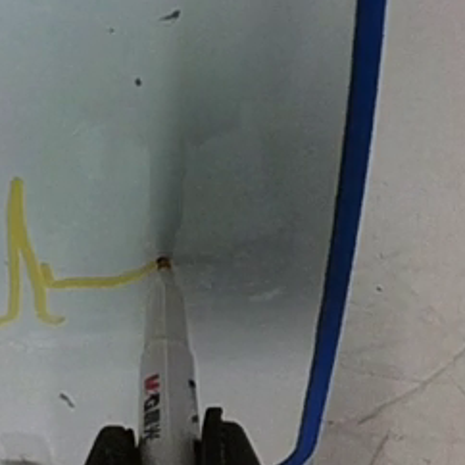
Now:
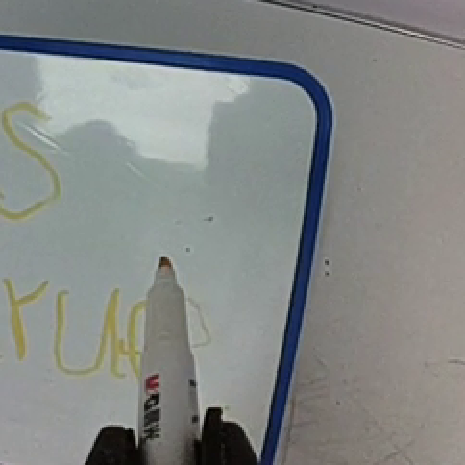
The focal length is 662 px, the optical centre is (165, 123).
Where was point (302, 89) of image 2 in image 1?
out of view
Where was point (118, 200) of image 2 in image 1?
out of view
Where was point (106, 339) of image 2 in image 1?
[15, 270]
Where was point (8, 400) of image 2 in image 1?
out of view
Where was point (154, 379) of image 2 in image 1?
on the gripper
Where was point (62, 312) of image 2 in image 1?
out of view
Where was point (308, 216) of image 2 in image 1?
out of view
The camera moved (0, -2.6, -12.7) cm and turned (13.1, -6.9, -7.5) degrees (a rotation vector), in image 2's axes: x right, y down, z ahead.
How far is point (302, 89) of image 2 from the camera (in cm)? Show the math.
Match in image 1: out of view, so can't triangulate
Depth by eye: about 24.2 cm
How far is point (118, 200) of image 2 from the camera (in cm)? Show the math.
Match in image 1: out of view, so can't triangulate
Depth by eye: about 26.3 cm
